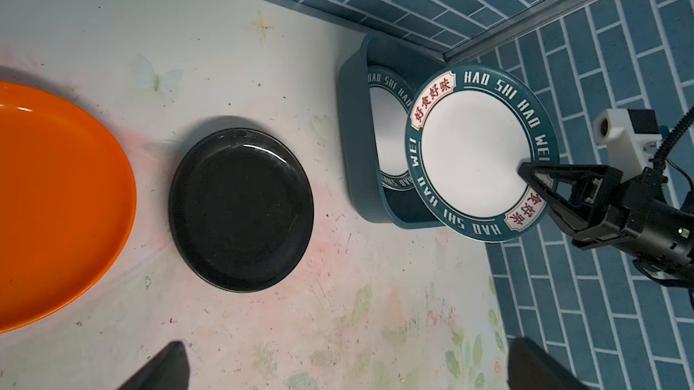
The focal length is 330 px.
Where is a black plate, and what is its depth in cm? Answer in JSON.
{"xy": [241, 202], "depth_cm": 32.8}
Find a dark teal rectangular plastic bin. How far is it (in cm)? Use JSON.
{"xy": [383, 205], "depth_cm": 37.8}
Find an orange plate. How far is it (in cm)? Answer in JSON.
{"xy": [14, 183], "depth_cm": 22.4}
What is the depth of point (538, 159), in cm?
35.2
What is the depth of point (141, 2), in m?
0.31
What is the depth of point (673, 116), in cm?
51.7
